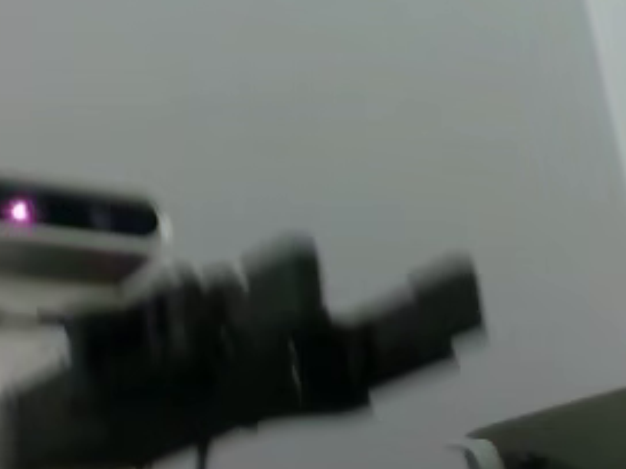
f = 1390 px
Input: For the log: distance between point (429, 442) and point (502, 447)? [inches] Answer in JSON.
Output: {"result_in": 8.4}
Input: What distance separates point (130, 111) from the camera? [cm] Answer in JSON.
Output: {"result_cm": 77.1}
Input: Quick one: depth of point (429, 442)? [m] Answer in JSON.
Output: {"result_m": 0.819}
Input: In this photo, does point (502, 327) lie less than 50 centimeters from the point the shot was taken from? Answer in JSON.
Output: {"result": false}
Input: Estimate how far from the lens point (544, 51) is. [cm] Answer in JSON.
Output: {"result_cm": 86.9}
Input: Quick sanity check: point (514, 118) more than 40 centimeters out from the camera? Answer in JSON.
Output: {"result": true}
